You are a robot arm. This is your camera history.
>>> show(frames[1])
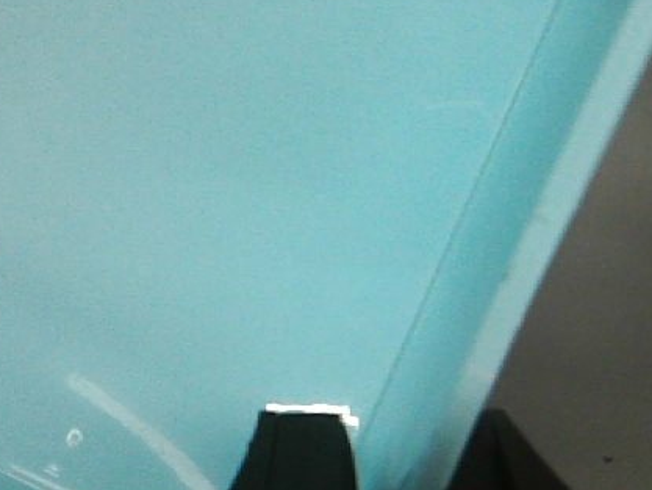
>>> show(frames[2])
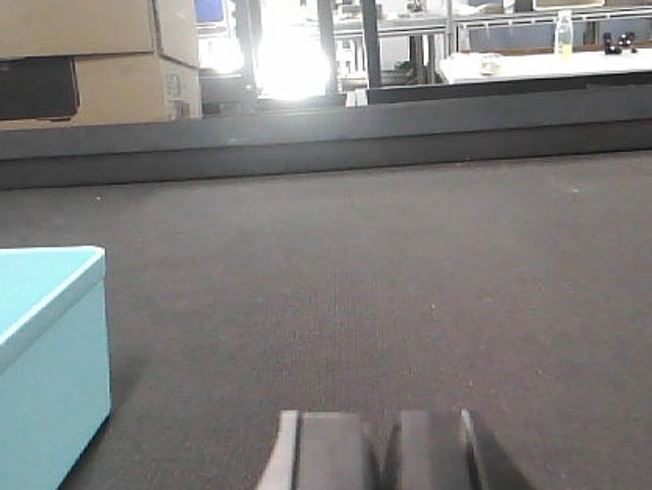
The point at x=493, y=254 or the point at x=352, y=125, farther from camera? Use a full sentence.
Of the pair the point at x=493, y=254 and the point at x=352, y=125, the one farther out is the point at x=352, y=125.
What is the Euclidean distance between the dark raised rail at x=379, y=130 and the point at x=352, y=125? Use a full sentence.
Measured point to point, the dark raised rail at x=379, y=130 and the point at x=352, y=125 are 34 millimeters apart.
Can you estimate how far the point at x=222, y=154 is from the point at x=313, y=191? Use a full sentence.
The actual distance between the point at x=313, y=191 and the point at x=222, y=154 is close to 159 millimeters.
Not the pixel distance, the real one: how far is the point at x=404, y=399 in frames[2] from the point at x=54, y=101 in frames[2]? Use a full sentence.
A string stretched from the point at x=404, y=399 in frames[2] to the point at x=54, y=101 in frames[2] would measure 729 millimeters.
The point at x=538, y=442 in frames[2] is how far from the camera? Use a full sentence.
The distance between the lens and the point at x=538, y=442 in frames[2] is 391 millimeters.
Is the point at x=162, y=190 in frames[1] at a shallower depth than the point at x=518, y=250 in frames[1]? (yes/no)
no
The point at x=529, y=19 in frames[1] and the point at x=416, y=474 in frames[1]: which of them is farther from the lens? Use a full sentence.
Checking the point at x=529, y=19 in frames[1] against the point at x=416, y=474 in frames[1], the farther from the camera turns out to be the point at x=529, y=19 in frames[1].
